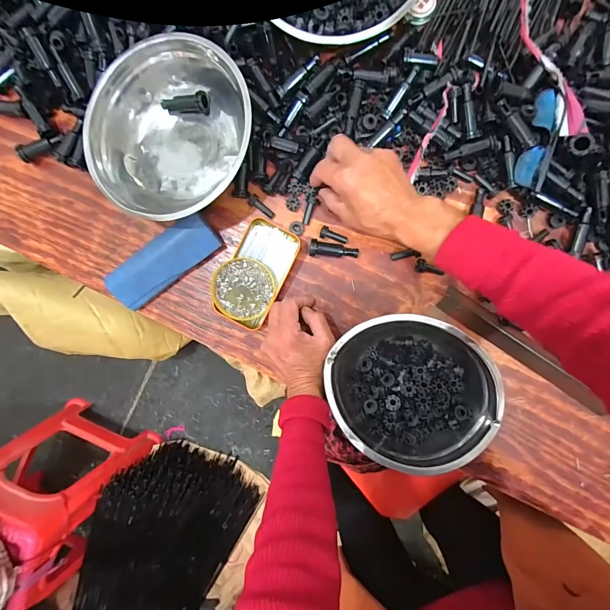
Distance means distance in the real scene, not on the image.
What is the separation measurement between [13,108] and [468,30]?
2.075 ft

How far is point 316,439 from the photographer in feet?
1.22

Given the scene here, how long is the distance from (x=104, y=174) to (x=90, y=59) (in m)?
0.15

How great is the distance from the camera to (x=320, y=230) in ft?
1.54

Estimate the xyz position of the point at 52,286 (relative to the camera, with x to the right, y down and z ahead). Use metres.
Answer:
(-0.660, -0.048, 0.879)

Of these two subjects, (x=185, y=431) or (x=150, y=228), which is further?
(x=185, y=431)

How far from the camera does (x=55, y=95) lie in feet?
1.53

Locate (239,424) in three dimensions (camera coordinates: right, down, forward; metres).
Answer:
(-0.249, 0.459, 1.287)

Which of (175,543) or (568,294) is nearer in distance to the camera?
(568,294)

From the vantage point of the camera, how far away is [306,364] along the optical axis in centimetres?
42.5

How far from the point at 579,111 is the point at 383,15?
25.8 cm

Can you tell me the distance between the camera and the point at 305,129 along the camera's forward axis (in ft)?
1.51

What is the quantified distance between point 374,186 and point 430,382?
0.25 metres

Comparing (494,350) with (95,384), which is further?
(95,384)

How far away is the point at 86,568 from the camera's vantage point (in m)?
1.08

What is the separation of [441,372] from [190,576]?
1336 mm

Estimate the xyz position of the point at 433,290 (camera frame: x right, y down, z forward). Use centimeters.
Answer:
(17.7, -2.0, 46.3)

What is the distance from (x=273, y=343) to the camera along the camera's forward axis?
427mm

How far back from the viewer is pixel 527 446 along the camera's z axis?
467 mm

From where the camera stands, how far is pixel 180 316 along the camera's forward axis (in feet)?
1.59

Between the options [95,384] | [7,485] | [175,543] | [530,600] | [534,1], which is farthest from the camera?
[95,384]

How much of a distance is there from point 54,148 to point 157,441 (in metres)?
1.14

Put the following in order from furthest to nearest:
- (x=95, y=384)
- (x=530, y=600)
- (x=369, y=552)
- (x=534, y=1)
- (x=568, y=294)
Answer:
(x=95, y=384)
(x=369, y=552)
(x=534, y=1)
(x=530, y=600)
(x=568, y=294)
